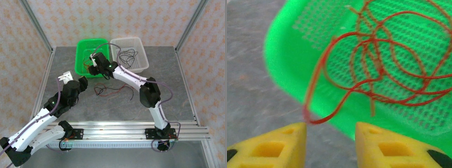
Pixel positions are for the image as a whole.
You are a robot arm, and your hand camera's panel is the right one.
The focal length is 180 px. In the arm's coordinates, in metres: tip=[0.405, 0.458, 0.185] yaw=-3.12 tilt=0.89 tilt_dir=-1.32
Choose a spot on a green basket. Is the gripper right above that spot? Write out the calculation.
Green basket: pixel (285, 59)
Spot straight below the gripper: (351, 134)
Offset right in the image ~ -0.073 m
Offset up in the image ~ 0.080 m
Image right, in the arm's axes = (cos(yaw), sin(yaw)) = (cos(-3.12), sin(-3.12)) = (-1.000, -0.022)
Image up, in the arm's axes = (-sin(yaw), cos(yaw)) = (0.022, -1.000)
Move = offset right * image right + offset up * image up = -0.073 * (-1.000, -0.022) + 0.080 * (0.022, -1.000) = (0.075, -0.078) m
Goal = tip + move = (0.405, 0.458) + (0.075, -0.078) = (0.480, 0.380) m
Distance to move = sqrt(0.075**2 + (-0.078)**2) = 0.108 m
Lined up (within 0.02 m)? 0.108 >= 0.02, so no
